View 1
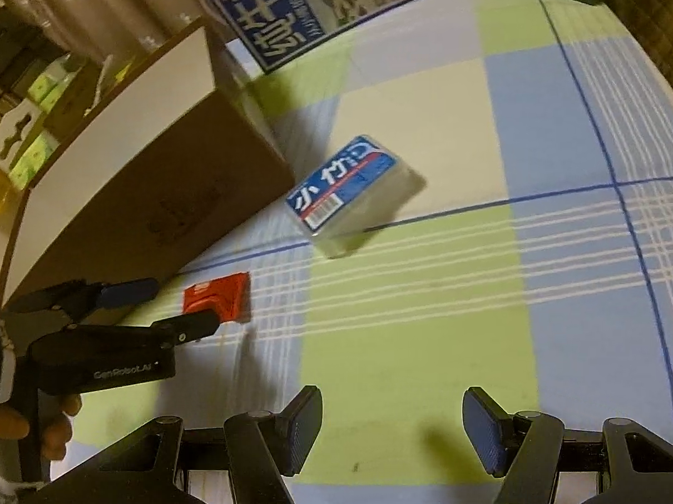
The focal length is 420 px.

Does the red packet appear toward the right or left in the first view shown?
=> left
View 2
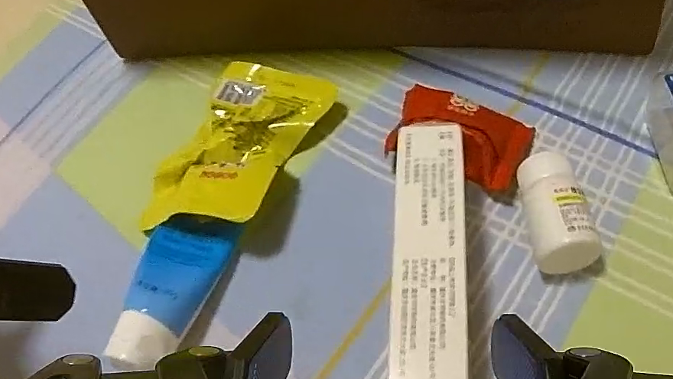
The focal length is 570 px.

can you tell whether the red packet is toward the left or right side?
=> right
